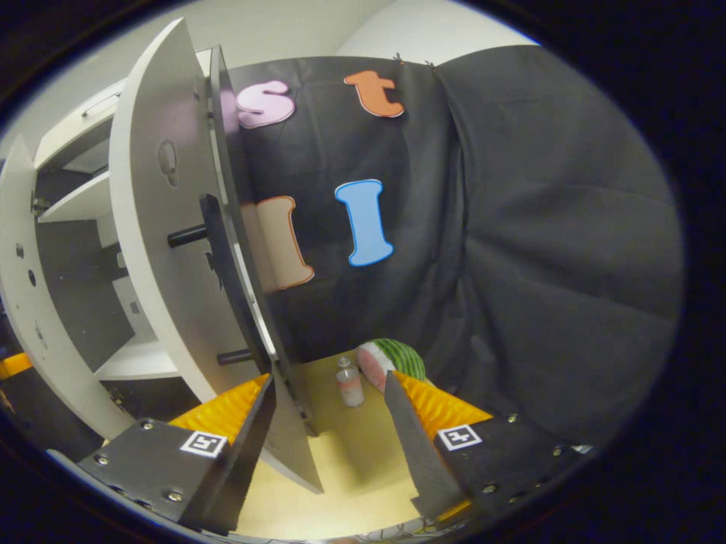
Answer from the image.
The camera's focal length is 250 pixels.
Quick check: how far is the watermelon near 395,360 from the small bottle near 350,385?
Looks like 14.4 cm.
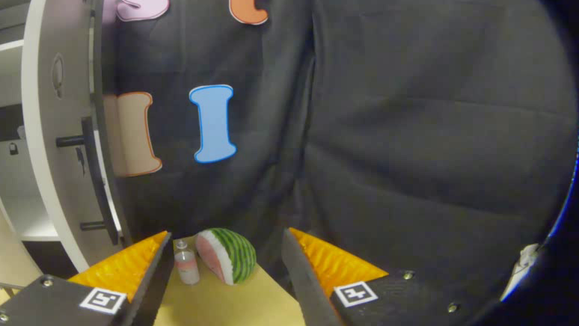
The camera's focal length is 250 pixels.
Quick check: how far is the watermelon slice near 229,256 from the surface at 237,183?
Looks like 33.5 cm.
